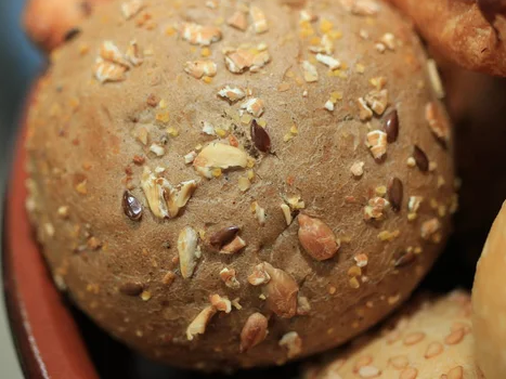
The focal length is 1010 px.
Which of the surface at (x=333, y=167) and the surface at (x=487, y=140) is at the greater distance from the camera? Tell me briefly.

The surface at (x=487, y=140) sits farther back.

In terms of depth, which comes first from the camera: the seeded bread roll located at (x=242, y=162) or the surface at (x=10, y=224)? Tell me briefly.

I'd say the seeded bread roll located at (x=242, y=162).

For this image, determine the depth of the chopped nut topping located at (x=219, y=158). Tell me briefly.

Roughly 184 mm.

